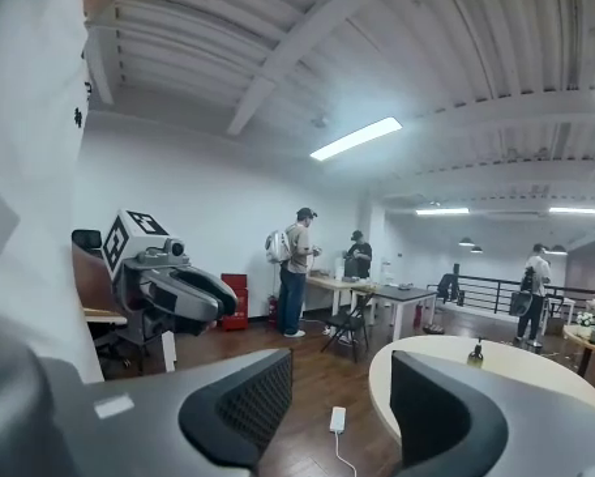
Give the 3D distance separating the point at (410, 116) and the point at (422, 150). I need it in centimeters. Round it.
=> Approximately 76 centimeters.
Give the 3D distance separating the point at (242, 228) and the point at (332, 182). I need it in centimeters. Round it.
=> Approximately 151 centimeters.
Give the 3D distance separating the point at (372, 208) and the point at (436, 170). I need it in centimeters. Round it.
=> Approximately 123 centimeters.
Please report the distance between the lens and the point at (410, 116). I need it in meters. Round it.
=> It's about 1.52 meters away.
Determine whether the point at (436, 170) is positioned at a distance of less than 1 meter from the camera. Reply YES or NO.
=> NO.
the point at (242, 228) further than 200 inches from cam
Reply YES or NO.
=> NO.
